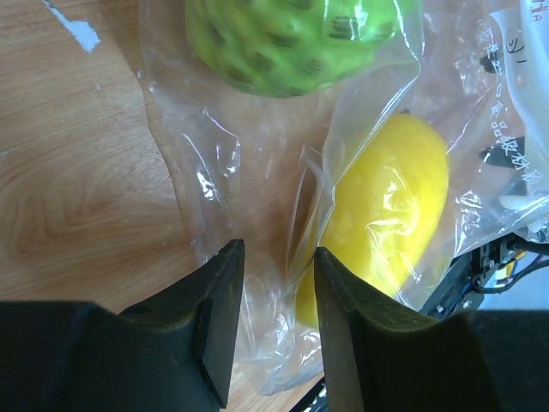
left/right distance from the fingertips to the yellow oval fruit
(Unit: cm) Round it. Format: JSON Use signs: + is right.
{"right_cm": 5}
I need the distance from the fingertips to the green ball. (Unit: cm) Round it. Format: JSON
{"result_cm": 8}
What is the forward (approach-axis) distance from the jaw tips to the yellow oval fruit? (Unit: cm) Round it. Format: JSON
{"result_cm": 1}
